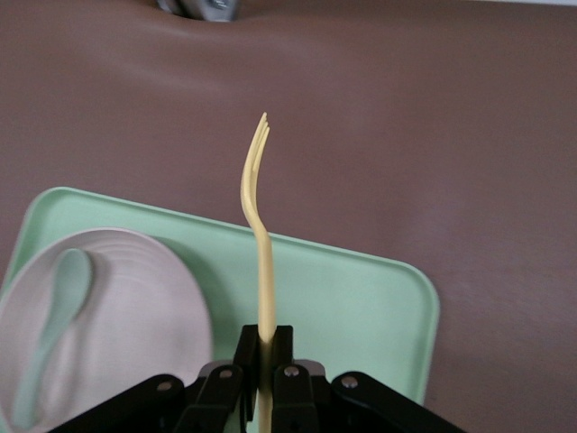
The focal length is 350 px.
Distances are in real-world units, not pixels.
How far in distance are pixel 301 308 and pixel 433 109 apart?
0.20 meters

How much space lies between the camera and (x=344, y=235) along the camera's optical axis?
0.29 m

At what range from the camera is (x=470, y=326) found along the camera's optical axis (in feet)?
0.87

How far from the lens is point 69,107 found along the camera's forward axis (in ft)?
1.15

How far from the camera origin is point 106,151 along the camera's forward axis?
1.103 ft

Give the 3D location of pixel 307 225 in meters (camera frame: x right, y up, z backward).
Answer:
(0.014, -0.006, -0.297)

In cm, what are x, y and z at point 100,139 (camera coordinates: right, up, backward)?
(-18.7, 7.7, -34.0)

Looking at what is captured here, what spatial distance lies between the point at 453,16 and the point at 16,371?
490 millimetres

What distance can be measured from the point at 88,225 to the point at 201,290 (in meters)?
0.13

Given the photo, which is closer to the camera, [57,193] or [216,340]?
[216,340]

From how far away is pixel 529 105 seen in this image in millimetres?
285

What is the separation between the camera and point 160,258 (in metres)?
0.30

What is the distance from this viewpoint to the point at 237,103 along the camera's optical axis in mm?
324

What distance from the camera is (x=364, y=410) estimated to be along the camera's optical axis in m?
0.10

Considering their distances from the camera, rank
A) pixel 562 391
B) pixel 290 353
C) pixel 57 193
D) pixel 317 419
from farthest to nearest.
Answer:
1. pixel 57 193
2. pixel 562 391
3. pixel 290 353
4. pixel 317 419

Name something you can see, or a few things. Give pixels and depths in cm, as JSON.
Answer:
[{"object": "round off-white plate", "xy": [136, 308], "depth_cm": 30.1}, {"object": "pale-yellow fork", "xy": [249, 197], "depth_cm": 16.7}, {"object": "grey-green spoon", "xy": [54, 316], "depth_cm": 29.2}]

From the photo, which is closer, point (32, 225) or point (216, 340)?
point (216, 340)

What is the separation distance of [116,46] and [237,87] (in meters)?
0.14
